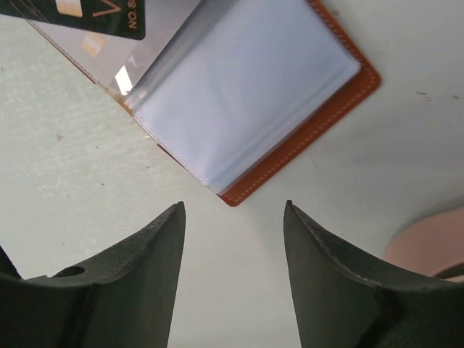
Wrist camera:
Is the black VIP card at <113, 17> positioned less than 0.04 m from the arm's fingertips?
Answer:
No
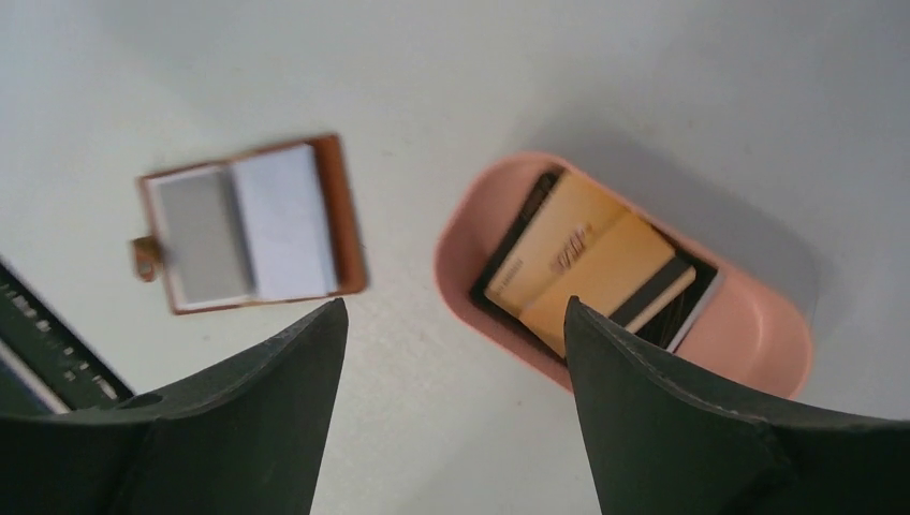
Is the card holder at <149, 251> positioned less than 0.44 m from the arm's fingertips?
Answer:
Yes
